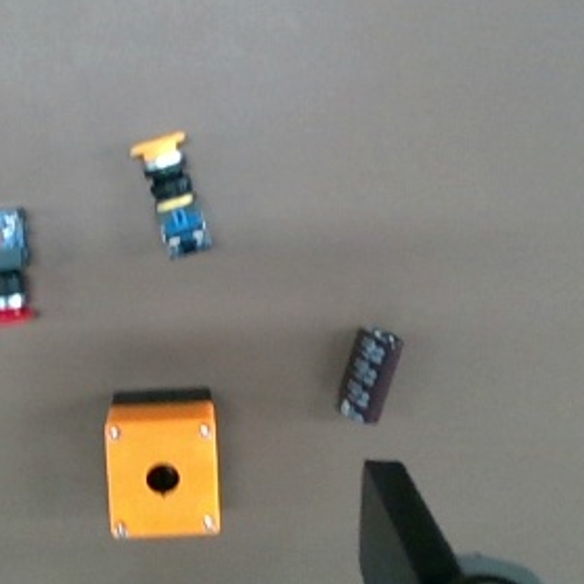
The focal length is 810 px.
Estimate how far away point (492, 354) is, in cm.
57.9
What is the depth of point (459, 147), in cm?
56.4
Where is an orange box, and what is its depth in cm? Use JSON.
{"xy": [160, 432], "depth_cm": 52.4}
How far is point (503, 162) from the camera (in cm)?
56.5
